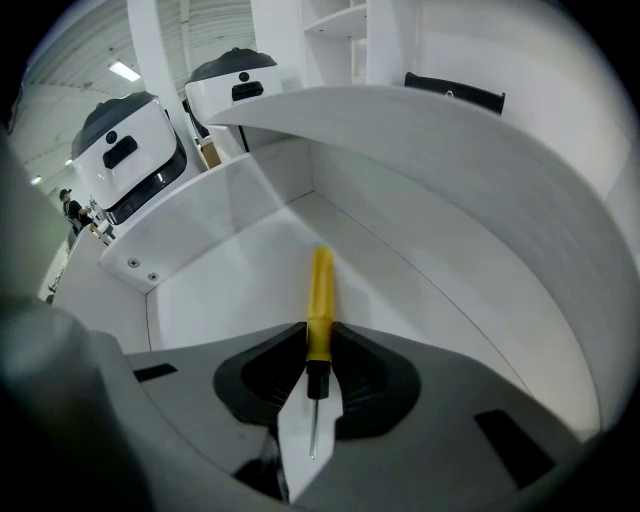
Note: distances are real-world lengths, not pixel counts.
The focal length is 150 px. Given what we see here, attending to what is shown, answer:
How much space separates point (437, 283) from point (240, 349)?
0.488ft

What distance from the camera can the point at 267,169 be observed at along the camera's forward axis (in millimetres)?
142

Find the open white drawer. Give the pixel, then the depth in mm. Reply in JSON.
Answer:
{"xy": [201, 251], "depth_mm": 147}

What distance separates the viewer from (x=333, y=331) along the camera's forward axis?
9.6 centimetres

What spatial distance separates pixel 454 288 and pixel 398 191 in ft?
0.30

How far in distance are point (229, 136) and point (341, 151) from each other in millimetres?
150

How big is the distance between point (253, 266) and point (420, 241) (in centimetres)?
15.1

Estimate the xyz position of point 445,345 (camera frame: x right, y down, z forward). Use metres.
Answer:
(0.100, 0.074, 0.089)

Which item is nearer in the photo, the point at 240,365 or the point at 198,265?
the point at 240,365

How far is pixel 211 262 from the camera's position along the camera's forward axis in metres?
0.14

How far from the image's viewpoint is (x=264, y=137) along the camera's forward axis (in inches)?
5.13

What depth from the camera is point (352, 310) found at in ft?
0.37

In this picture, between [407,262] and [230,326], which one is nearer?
[230,326]

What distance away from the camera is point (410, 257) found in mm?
125

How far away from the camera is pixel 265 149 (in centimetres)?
12.9

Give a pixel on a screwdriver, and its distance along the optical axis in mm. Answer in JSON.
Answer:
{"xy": [320, 296], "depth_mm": 117}

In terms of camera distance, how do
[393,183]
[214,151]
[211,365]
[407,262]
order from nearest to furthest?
1. [211,365]
2. [393,183]
3. [407,262]
4. [214,151]

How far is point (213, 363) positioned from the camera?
0.149 feet

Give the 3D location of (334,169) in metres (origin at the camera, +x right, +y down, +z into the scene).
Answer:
(0.014, -0.088, 0.147)
